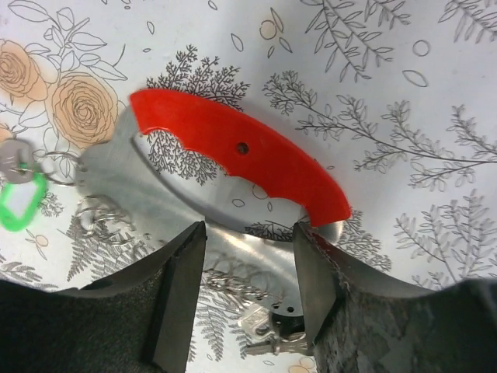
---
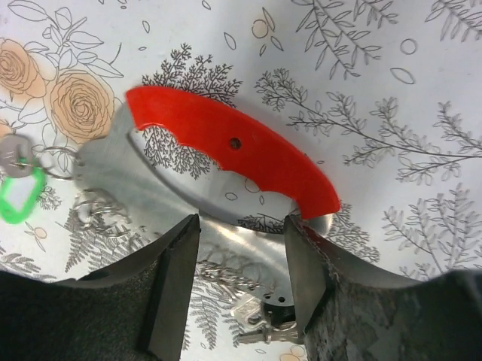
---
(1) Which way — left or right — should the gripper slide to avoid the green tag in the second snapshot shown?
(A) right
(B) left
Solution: (A)
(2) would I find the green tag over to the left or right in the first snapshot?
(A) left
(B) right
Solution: (A)
